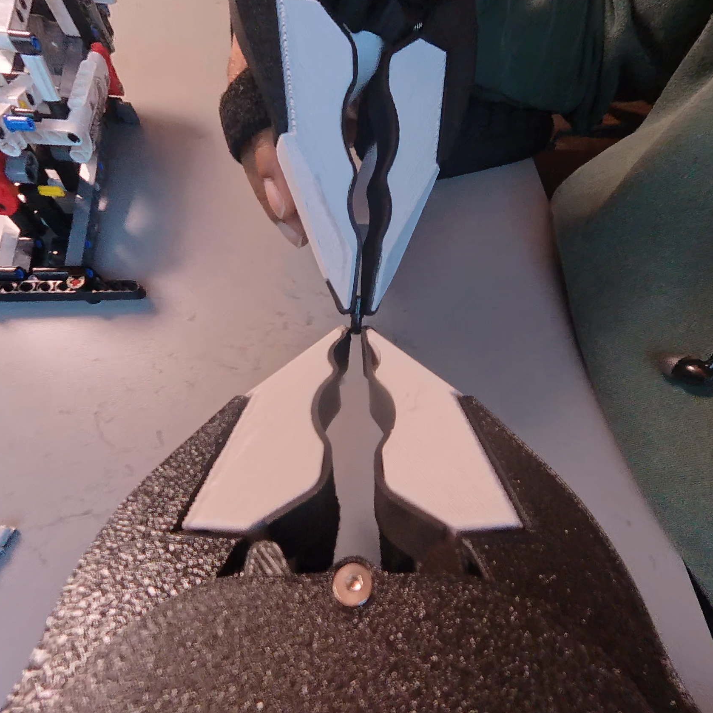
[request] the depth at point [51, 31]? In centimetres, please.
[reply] 20.1 centimetres
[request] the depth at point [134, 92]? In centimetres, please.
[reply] 27.0 centimetres
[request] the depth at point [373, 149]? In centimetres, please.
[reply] 15.6 centimetres
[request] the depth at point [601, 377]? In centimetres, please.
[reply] 20.0 centimetres
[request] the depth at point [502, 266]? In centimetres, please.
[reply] 24.0 centimetres
